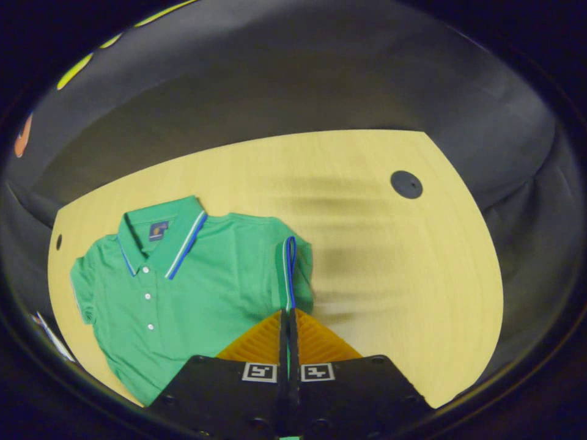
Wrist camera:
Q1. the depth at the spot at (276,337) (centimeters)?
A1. 9.8 centimeters

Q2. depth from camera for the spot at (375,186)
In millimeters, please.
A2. 265 millimeters

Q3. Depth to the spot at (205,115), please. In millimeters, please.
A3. 233 millimeters

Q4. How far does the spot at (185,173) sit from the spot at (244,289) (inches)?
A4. 9.6 inches

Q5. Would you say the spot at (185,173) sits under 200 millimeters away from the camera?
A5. nope

